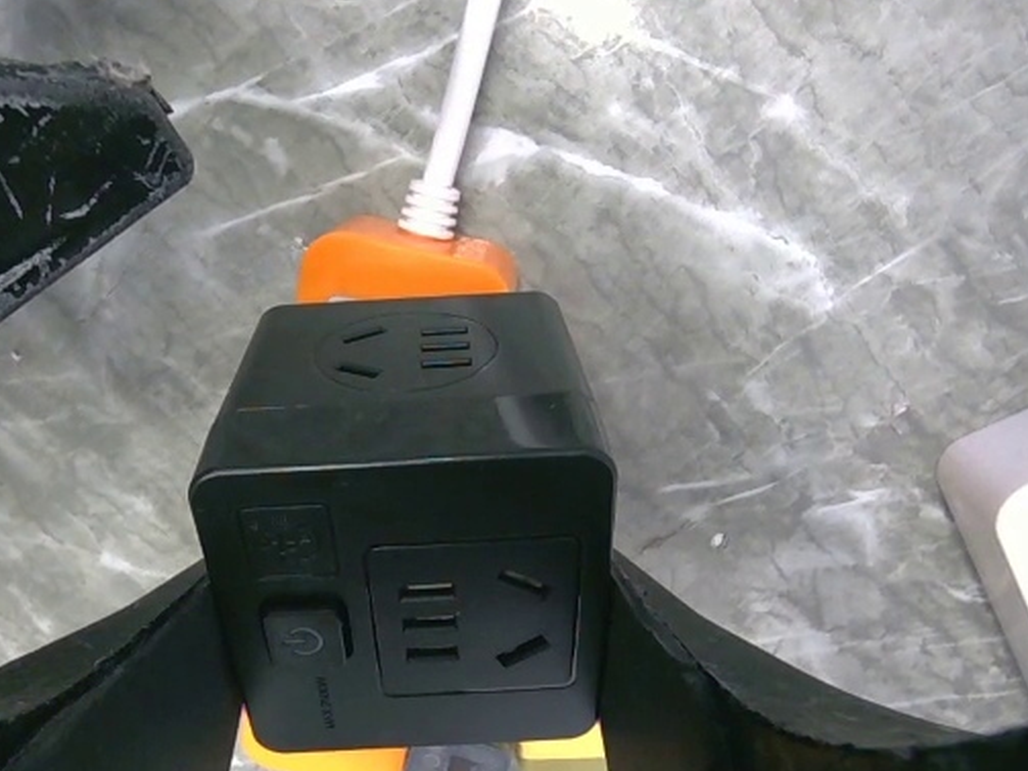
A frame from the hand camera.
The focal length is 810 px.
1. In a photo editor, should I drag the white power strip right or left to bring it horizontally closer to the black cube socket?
left
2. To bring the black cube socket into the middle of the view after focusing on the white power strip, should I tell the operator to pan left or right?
left
